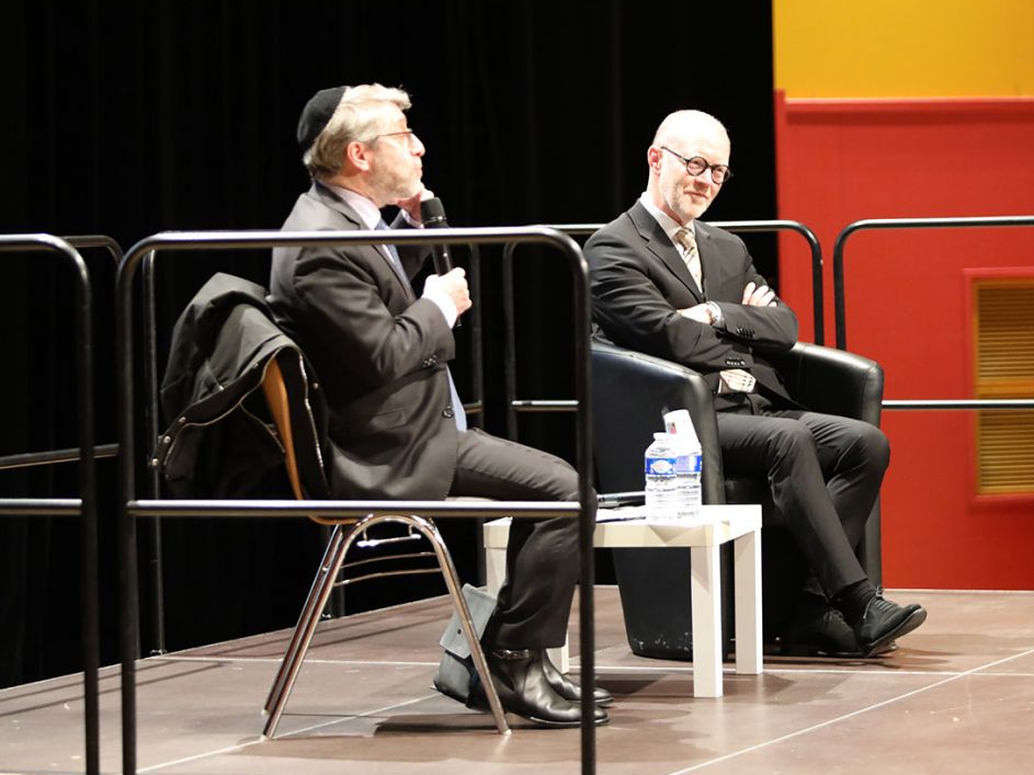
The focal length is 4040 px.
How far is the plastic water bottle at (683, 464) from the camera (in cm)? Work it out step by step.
Edges: (678, 409), (693, 518)
True span ~ 20.1 cm
Apparent span = sqrt((693 - 678)**2 + (518 - 409)**2) = 110 px
Distance from the camera = focal length * true span / apparent span = 4040 * 20.1 / 110 = 738.2 cm
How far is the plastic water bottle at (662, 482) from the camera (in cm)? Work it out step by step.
Edges: (660, 432), (660, 522)
True span ~ 16.3 cm
Apparent span = 522 - 432 = 90 px
Distance from the camera = focal length * true span / apparent span = 4040 * 16.3 / 90 = 731.7 cm
